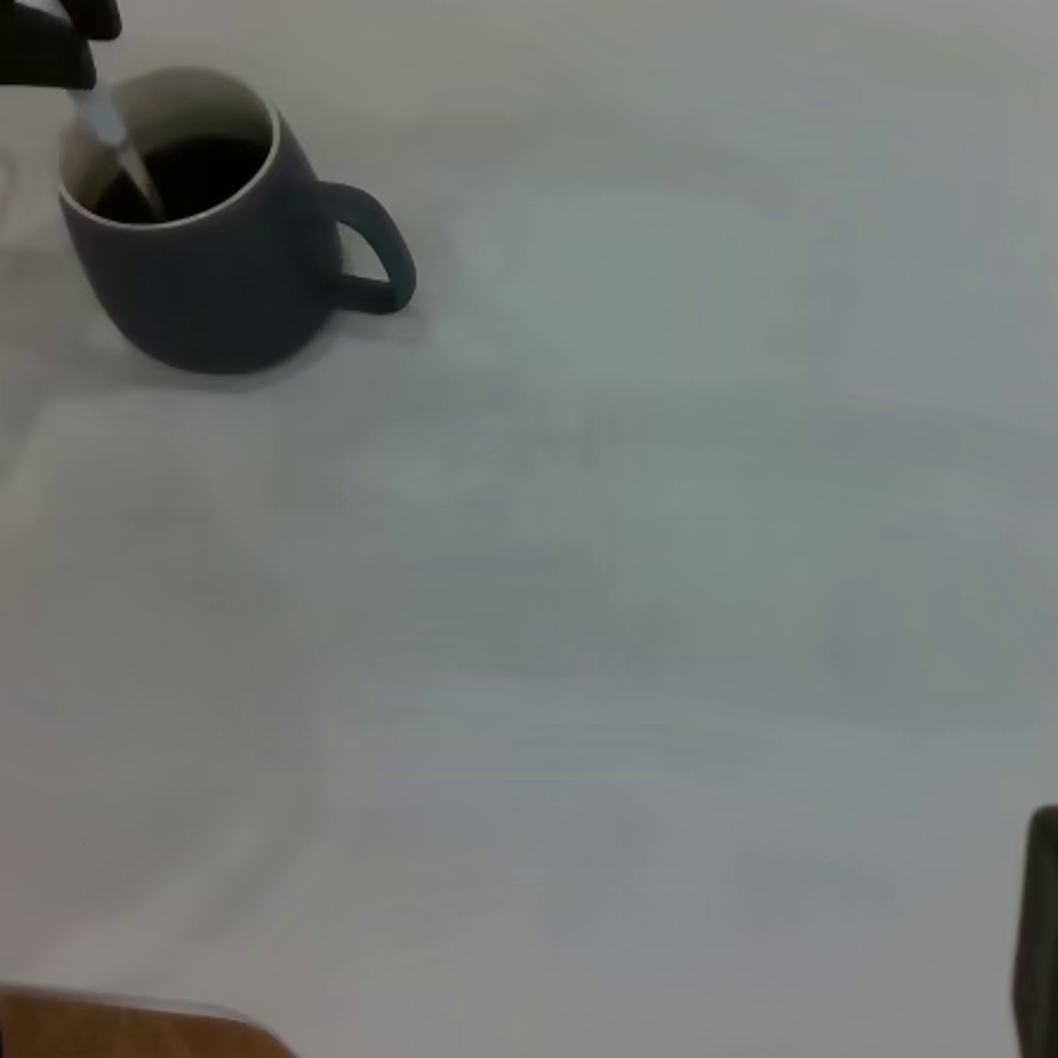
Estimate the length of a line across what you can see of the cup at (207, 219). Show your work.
Physical size: about 9.5 cm
Edges: (85, 274), (311, 173)
Apparent size = sqrt((311 - 85)^2 + (274 - 173)^2) = 248 px
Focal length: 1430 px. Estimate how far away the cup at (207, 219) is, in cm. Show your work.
Depth = focal length * physical size / apparent size = 1430 * 9.5 / 248 = 54.8 cm
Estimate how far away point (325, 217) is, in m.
0.543
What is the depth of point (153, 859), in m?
0.490
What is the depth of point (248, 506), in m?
0.558
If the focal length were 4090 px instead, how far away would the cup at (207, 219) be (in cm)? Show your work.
Depth = focal length * physical size / apparent size = 4090 * 9.5 / 248 = 156.7 cm
